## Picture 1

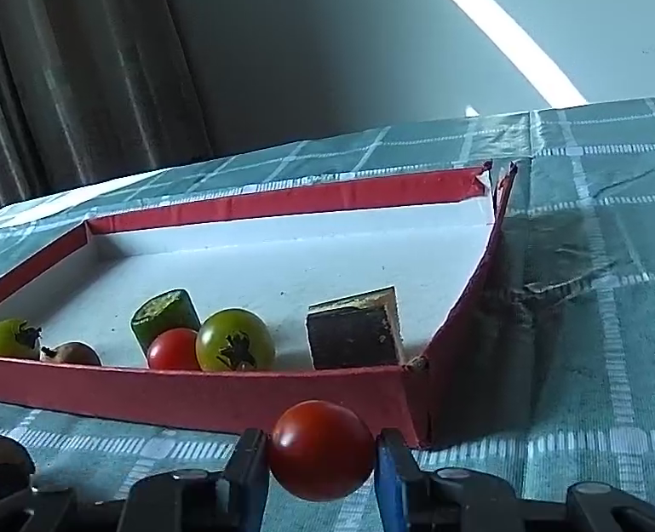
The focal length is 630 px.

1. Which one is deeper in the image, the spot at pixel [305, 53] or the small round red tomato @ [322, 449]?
the spot at pixel [305, 53]
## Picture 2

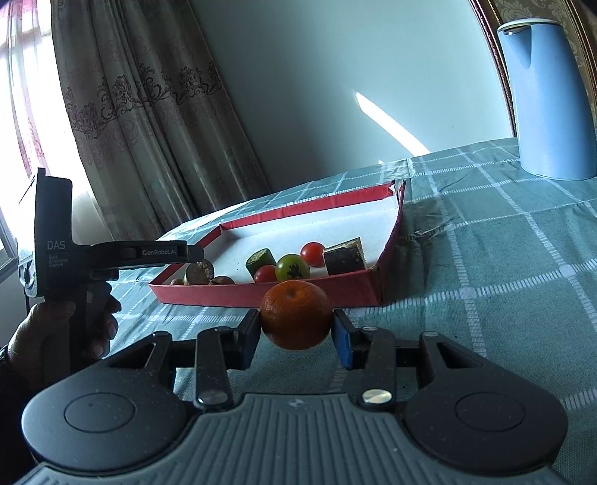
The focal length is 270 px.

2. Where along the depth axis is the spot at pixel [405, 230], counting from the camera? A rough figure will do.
~29 centimetres
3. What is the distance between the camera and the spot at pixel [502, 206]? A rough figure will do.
~25 centimetres
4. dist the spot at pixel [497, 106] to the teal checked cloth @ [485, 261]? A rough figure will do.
~88 centimetres
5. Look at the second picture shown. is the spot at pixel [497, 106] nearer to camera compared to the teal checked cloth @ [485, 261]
no
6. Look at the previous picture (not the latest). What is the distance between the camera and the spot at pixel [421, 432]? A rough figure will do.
~21 centimetres
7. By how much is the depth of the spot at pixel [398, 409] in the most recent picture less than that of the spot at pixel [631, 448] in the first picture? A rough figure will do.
13 centimetres
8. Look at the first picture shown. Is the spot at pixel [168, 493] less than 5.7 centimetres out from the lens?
no
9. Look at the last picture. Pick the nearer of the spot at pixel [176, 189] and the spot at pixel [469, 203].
the spot at pixel [469, 203]
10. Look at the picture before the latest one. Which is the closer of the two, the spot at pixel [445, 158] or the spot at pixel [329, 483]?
the spot at pixel [329, 483]
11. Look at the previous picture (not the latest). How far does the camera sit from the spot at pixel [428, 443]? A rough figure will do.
~21 centimetres
